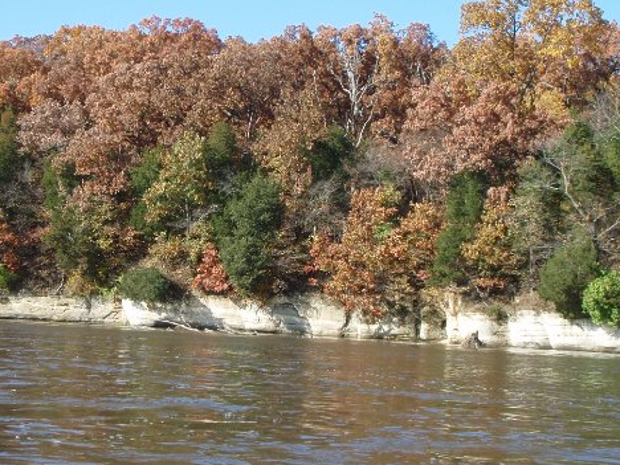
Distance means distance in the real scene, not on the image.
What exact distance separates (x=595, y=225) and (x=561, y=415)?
23490 mm

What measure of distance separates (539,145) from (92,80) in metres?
23.4

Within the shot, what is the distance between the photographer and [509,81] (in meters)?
39.4

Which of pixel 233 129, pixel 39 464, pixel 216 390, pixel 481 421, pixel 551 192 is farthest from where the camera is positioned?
pixel 233 129

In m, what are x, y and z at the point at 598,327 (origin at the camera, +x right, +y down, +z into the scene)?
(9.41, 3.12, 34.07)

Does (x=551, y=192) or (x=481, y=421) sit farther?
(x=551, y=192)

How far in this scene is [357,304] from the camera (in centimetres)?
3827

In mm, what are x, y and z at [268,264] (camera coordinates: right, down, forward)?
(-1619, 1232, 39923)

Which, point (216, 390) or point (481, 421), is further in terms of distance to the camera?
point (216, 390)

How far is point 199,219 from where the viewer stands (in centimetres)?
4371

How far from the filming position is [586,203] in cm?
3733

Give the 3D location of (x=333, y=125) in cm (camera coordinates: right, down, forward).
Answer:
(102, -473, 4567)

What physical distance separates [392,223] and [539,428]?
2734 centimetres

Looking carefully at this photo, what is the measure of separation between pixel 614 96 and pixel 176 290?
18.7m

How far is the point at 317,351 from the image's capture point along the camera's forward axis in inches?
1121

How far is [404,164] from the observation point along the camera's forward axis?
135 feet

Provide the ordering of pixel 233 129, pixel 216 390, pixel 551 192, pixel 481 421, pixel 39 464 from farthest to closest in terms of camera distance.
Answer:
pixel 233 129 > pixel 551 192 > pixel 216 390 > pixel 481 421 > pixel 39 464

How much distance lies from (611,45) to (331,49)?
479 inches

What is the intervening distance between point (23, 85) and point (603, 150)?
97.7 ft

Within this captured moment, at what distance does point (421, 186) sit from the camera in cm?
4222

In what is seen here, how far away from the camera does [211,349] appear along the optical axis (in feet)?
91.3

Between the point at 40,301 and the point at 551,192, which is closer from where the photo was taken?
the point at 551,192

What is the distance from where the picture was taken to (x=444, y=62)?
151ft
